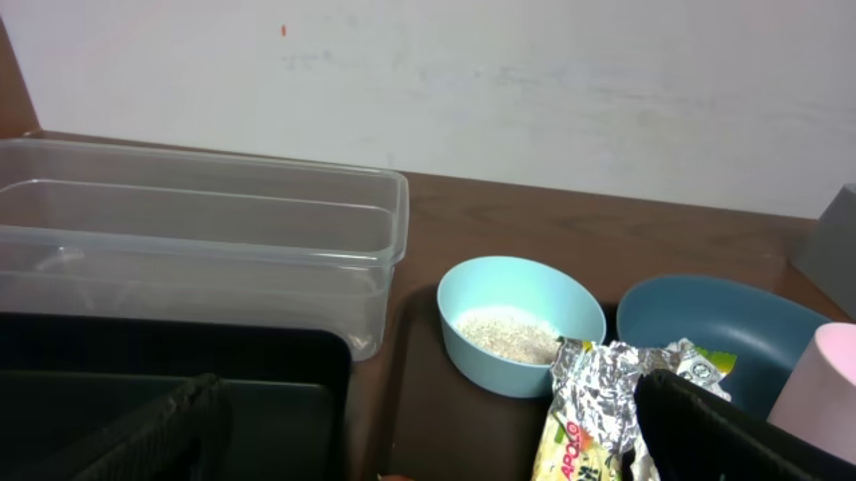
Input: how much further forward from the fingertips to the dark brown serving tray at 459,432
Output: Around 11.9 centimeters forward.
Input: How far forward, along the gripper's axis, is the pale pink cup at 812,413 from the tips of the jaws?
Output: About 10.5 centimeters.
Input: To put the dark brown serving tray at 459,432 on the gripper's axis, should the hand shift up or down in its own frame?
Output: Go down.
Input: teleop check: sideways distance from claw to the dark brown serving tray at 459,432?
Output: It comes to 1.8 centimeters right.
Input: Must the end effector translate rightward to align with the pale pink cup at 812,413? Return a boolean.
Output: True
